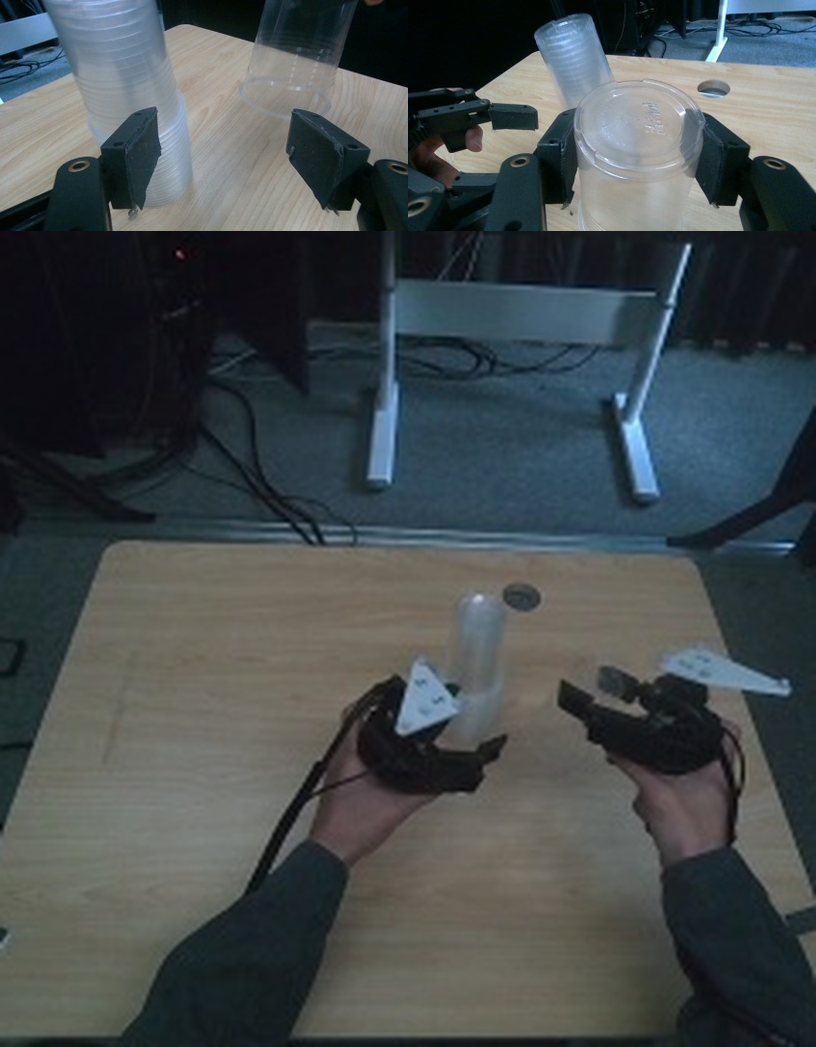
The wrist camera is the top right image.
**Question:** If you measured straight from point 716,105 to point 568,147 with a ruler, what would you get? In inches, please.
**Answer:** 11.8 in

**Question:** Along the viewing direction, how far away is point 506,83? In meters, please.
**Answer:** 0.547 m

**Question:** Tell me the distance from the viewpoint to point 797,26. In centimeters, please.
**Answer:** 150.9 cm

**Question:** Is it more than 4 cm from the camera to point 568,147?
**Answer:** Yes

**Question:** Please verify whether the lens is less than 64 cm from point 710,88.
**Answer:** Yes

